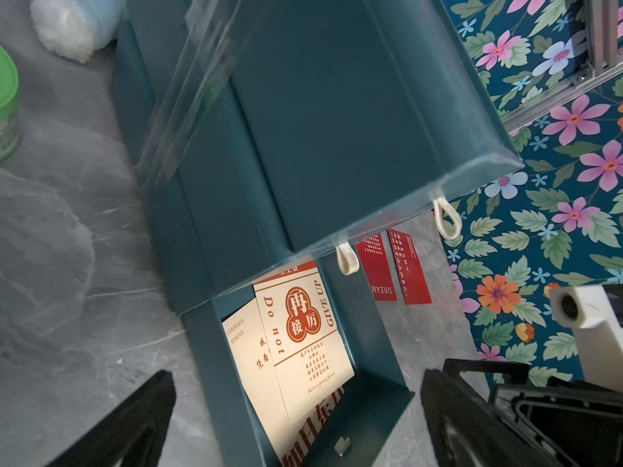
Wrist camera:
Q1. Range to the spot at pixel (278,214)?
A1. Along the camera's viewing axis, the spot at pixel (278,214) is 118 millimetres out.

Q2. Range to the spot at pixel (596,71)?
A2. Along the camera's viewing axis, the spot at pixel (596,71) is 557 millimetres out.

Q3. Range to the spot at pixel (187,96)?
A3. Along the camera's viewing axis, the spot at pixel (187,96) is 145 millimetres out.

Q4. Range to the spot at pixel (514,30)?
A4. Along the camera's viewing axis, the spot at pixel (514,30) is 487 millimetres out.

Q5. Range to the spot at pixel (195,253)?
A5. Along the camera's viewing axis, the spot at pixel (195,253) is 169 millimetres out.

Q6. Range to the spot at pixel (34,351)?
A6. Along the camera's viewing axis, the spot at pixel (34,351) is 152 millimetres out.

